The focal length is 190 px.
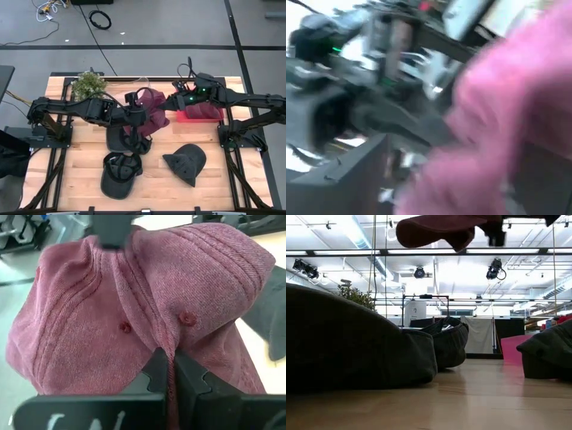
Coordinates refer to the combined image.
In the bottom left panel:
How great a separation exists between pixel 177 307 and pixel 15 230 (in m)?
3.080

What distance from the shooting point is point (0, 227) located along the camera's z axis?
250.9 cm

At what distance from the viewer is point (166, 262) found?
113mm

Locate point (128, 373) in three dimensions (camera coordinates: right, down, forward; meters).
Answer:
(-0.009, 0.030, 0.116)

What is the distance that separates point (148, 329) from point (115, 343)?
24mm

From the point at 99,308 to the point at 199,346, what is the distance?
0.222 feet

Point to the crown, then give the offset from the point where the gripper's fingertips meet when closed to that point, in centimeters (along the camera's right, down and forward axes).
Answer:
(165, 343), offset (-0.3, -0.9, -0.8)

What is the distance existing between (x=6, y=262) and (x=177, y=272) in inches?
142.82

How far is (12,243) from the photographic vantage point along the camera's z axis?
110.74 inches

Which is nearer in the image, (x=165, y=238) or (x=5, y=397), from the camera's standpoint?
(x=165, y=238)

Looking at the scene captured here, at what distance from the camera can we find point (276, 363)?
1.143 feet

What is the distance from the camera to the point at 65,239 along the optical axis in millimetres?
2627

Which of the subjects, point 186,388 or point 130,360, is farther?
point 130,360

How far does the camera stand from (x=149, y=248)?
0.120 metres

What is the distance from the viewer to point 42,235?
2784mm

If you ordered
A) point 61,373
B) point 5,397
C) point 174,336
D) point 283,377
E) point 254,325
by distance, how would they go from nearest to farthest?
point 174,336
point 61,373
point 283,377
point 254,325
point 5,397

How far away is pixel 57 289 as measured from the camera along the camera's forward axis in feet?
0.425

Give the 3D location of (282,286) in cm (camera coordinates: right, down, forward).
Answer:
(26.1, -6.8, 34.7)
